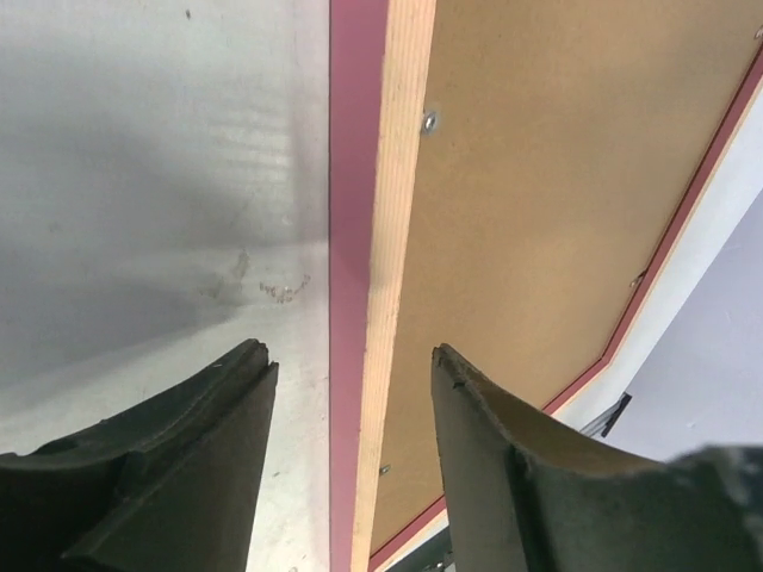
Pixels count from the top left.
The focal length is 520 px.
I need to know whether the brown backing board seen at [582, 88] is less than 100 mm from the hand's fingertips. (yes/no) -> No
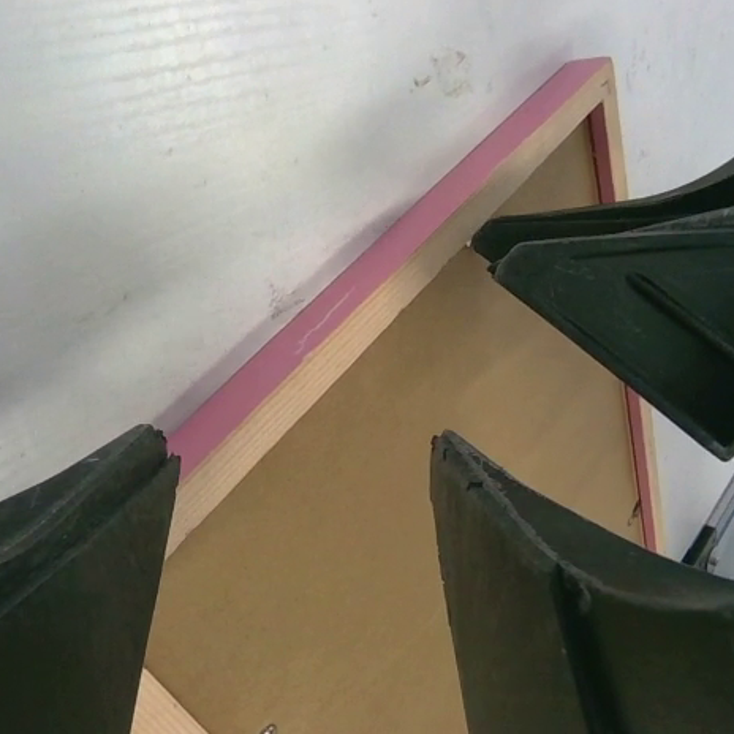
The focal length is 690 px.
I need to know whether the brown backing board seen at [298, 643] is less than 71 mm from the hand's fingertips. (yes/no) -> No
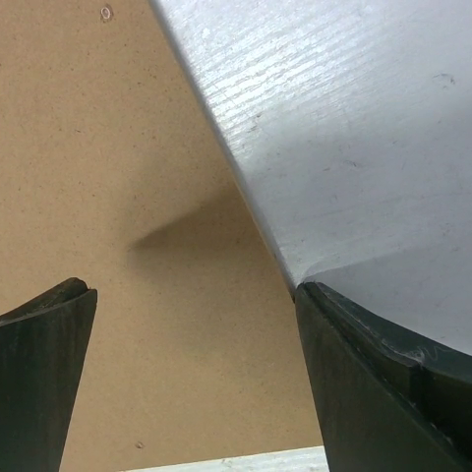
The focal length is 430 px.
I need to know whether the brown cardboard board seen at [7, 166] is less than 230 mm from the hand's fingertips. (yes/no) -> Yes
